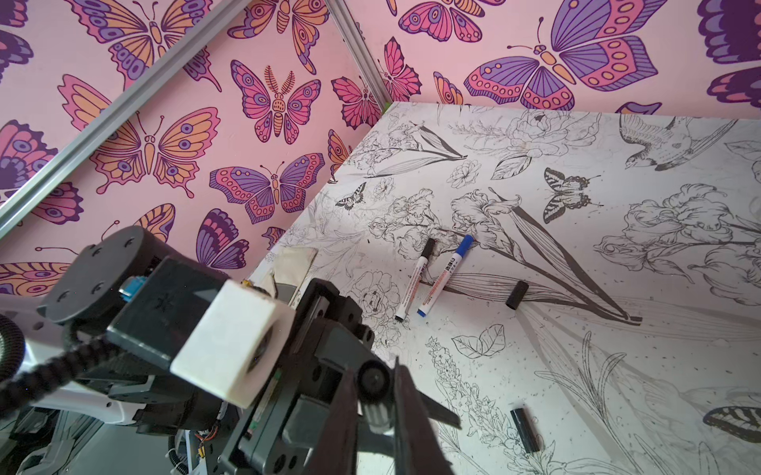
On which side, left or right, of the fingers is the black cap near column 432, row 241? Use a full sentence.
The side of the gripper that the black cap near column 432, row 241 is on is the right.
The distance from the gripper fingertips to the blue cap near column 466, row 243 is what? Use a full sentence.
Measured at the fingertips, my distance to the blue cap near column 466, row 243 is 0.347m.
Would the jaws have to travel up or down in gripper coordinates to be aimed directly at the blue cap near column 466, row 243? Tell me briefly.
Move down.
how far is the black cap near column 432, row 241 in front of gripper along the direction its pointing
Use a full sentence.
In the gripper's forward direction, the gap from the tips to the black cap near column 432, row 241 measures 0.327m.
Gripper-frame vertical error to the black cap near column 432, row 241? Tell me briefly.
The gripper should go 0.127m down.
